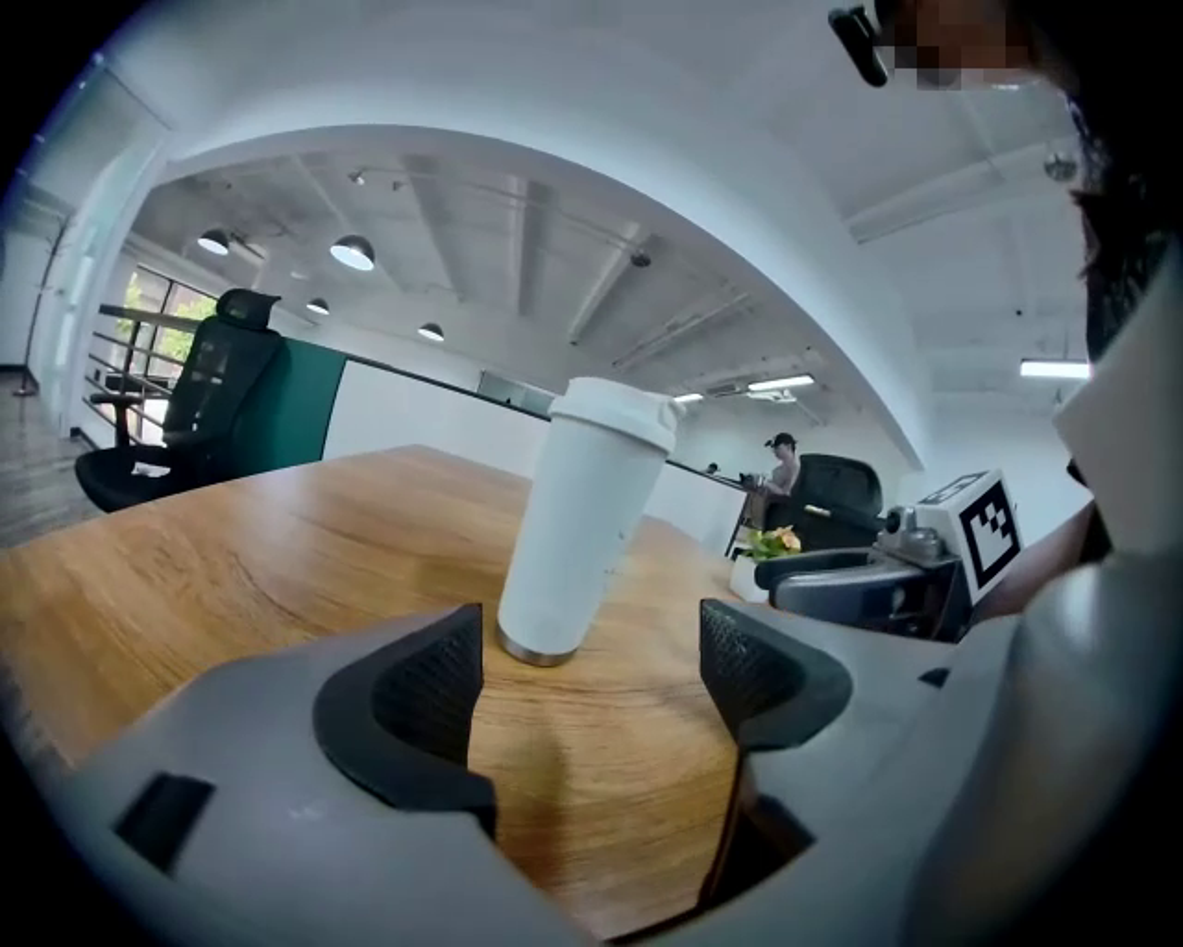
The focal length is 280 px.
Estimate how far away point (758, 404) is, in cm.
527.3
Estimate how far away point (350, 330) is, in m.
4.575
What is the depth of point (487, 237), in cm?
348.8
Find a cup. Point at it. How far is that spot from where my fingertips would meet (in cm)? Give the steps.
Where the fingertips would meet: pixel (612, 600), depth ≈ 11.0 cm
Cup: pixel (575, 528), depth ≈ 17.0 cm
Forward = object depth − fingertip depth = 17.0 − 11.0 = 6.0 cm
Right of the fingertips ≈ -1.8 cm
Down from the fingertips ≈ -1.9 cm
Straight-line distance = √(forward² + right² + down²) = √(6.0² + (-1.8)² + (-1.9)²) = 6.5 cm
